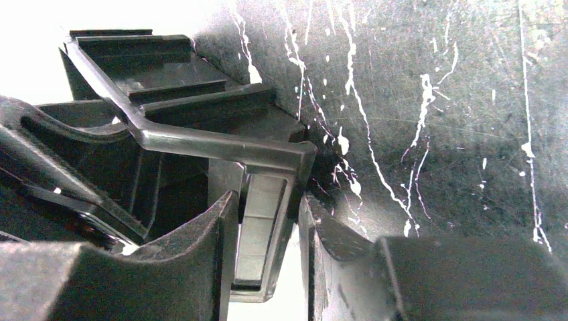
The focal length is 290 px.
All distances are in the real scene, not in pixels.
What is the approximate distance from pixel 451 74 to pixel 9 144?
0.15 metres

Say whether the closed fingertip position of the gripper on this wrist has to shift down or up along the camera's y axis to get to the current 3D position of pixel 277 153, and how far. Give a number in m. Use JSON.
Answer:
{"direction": "up", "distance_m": 0.022}

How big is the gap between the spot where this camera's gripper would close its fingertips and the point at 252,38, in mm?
91

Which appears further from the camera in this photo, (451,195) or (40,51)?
(40,51)

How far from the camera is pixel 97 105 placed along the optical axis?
19.2cm

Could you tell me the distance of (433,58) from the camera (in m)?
0.10

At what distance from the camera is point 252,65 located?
171mm

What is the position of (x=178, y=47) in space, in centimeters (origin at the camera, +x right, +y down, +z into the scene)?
(-7.3, -8.0, 19.7)

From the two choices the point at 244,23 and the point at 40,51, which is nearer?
the point at 244,23

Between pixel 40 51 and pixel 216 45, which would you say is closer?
pixel 216 45

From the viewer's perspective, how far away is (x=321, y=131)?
14.8 centimetres

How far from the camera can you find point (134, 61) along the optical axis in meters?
0.17

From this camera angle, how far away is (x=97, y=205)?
0.397ft

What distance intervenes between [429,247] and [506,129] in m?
0.08

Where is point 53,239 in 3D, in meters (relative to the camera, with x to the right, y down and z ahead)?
(-0.092, 0.030, 0.114)

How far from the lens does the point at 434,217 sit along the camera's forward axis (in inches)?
4.63

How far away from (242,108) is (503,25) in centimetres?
11.1

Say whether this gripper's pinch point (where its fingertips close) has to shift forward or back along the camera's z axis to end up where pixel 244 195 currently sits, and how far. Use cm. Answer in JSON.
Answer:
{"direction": "back", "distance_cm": 1.8}

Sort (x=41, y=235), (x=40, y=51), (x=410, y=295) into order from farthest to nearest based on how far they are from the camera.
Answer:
(x=40, y=51)
(x=41, y=235)
(x=410, y=295)

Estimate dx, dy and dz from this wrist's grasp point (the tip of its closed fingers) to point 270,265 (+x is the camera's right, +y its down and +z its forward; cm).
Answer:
(0.0, 3.6, 0.3)

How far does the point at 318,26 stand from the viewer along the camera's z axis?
0.427ft

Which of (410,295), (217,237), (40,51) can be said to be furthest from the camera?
(40,51)

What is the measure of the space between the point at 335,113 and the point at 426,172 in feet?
0.16

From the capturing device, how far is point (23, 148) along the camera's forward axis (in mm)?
92

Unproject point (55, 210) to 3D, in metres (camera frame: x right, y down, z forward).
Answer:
(-0.096, 0.020, 0.121)

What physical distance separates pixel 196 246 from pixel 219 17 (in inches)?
6.08

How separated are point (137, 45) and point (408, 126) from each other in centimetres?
16.6
